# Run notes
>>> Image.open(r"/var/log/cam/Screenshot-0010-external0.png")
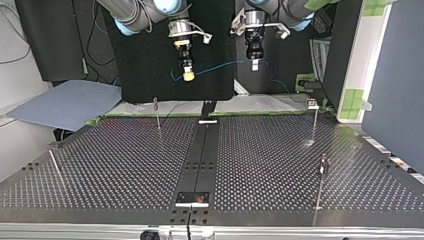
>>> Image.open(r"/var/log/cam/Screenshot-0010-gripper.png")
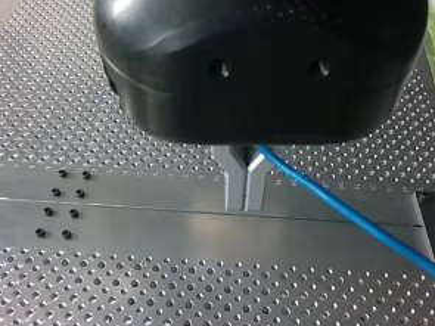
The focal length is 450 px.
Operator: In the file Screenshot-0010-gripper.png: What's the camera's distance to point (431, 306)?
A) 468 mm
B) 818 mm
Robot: A) 468 mm
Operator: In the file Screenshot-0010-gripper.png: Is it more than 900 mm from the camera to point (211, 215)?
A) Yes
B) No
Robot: B) No
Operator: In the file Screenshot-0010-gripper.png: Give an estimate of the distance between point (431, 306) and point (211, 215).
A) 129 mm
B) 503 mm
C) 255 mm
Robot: C) 255 mm
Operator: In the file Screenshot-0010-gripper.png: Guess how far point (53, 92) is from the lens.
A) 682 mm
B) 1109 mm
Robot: A) 682 mm
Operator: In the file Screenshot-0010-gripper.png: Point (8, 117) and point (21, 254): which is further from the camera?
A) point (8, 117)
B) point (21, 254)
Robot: A) point (8, 117)
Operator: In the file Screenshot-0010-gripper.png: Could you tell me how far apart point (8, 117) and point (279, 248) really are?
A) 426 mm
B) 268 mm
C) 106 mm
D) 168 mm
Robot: A) 426 mm
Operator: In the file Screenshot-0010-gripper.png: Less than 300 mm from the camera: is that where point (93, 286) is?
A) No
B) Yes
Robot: A) No
